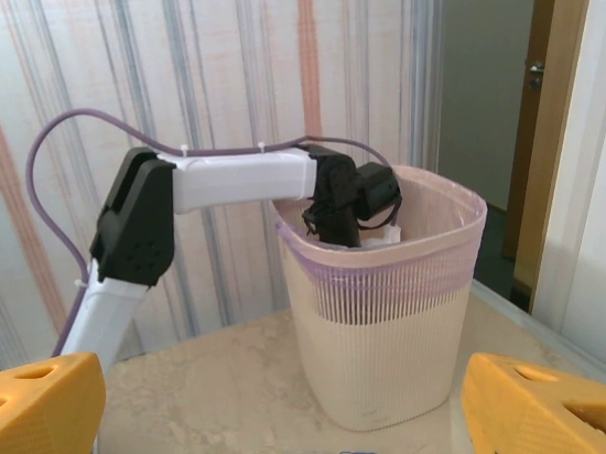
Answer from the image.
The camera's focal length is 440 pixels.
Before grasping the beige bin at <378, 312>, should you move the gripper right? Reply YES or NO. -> YES
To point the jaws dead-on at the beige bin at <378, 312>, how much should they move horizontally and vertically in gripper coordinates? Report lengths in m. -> 0.109 m to the right; 0.248 m down
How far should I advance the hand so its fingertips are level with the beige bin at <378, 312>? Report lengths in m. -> approx. 0.327 m
